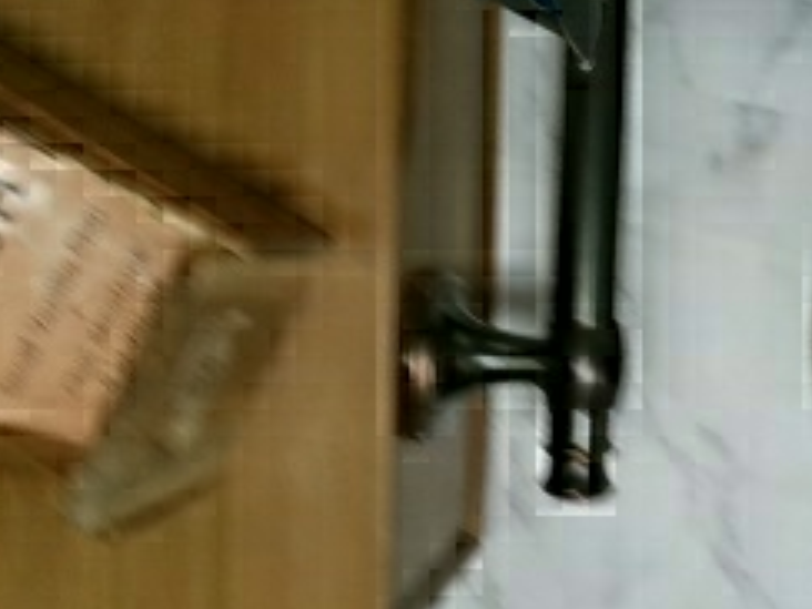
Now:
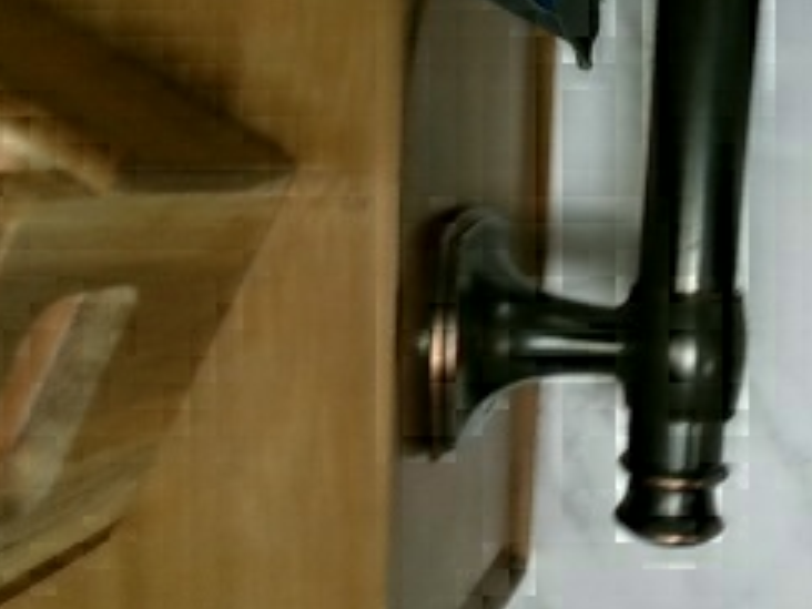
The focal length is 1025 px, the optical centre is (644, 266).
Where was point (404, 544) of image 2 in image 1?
[397, 491]
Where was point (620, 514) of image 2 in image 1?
[543, 486]
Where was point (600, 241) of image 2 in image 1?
[530, 300]
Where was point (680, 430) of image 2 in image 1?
[583, 419]
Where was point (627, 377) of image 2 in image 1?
[546, 387]
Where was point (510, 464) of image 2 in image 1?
[464, 466]
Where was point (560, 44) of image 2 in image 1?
[499, 158]
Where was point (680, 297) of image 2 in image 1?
[577, 328]
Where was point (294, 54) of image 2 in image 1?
[332, 176]
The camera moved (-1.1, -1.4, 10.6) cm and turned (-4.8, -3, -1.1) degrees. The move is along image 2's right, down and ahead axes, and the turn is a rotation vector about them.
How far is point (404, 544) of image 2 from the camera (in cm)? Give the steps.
Match in image 1: (397, 491)
Lens distortion: small
Without the rotation = (397, 491) rotated by (4.8, 3, 1.1) degrees = (453, 396)
Parallax in y = 396 - 544 = -148 px
Pixels from centre = 396 - 266 = 130 px
Depth = (focal length · move down - pixels from centre · move ahead) / parallax = (1025 · (-1.4) - 130 · 10.6) / (-148) = (-1435 - 1378) / (-148) = -2813 / (-148) = 19.0 cm
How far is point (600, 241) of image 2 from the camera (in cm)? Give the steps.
Match in image 1: (530, 300)
Lens distortion: small
Without the rotation = (530, 300) rotated by (4.8, 3, 1.1) degrees = (584, 212)
Parallax in y = 212 - 241 = -29 px
Pixels from centre = 212 - 266 = -54 px
Depth = (focal length · move down - pixels from centre · move ahead) / parallax = (1025 · (-1.4) - (-54) · 10.6) / (-29) = (-1435 - (-572.4)) / (-29) = -862.6 / (-29) = 29.7 cm
